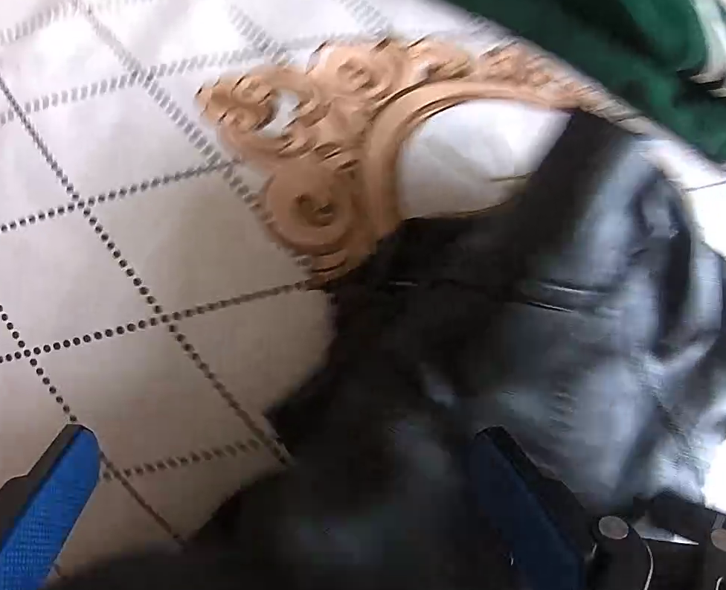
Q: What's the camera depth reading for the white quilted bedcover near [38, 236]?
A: 13.3 cm
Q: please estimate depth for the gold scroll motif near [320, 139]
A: 16.6 cm
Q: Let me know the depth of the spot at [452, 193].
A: 17.6 cm
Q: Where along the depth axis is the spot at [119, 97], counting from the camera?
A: 14.9 cm
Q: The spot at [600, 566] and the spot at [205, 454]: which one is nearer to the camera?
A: the spot at [600, 566]
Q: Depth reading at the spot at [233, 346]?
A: 14.6 cm
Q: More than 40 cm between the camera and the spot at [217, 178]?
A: no
